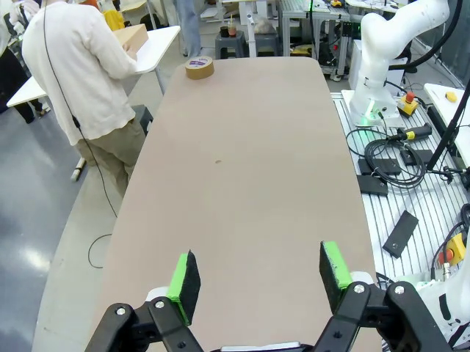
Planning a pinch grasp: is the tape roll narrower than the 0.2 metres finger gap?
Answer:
Yep.
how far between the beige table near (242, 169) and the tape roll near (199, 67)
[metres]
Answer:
From the beige table to the tape roll it is 0.503 metres.
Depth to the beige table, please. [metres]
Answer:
Measured from the camera, the beige table is 0.679 metres away.
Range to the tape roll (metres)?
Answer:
The image puts the tape roll at a depth of 0.948 metres.
